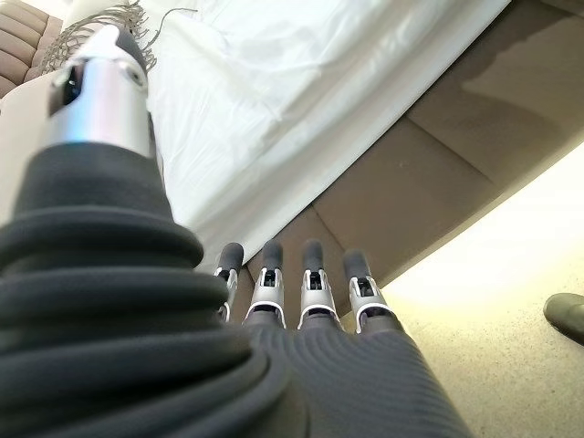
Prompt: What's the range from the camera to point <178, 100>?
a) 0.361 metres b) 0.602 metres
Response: b

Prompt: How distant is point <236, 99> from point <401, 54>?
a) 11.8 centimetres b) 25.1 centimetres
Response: b

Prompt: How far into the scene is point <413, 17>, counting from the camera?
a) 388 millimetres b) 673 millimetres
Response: a

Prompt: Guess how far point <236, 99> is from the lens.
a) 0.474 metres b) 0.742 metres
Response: a

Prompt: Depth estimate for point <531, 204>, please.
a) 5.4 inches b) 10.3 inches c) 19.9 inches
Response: c

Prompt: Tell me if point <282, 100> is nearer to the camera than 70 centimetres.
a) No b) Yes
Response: b

